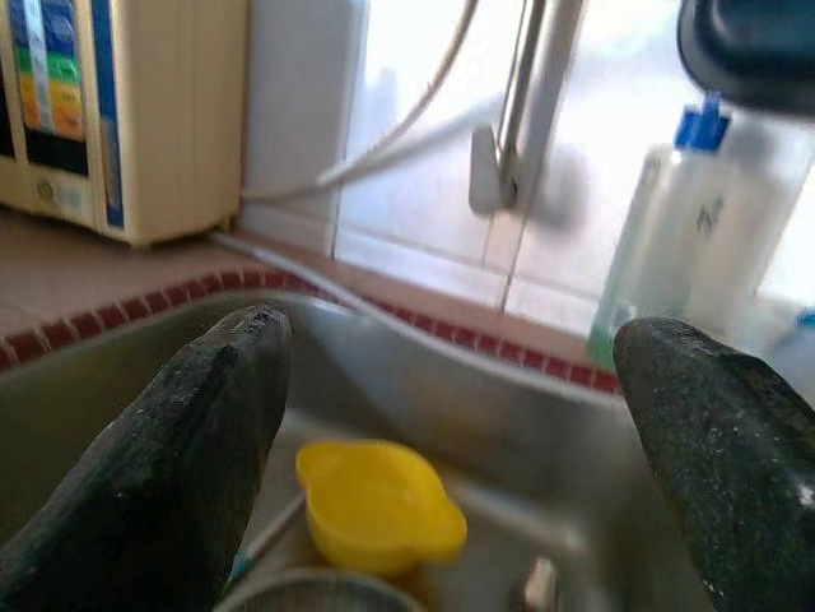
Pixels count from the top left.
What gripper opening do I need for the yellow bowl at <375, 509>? In reality, the yellow bowl at <375, 509> is 4.4 in wide.
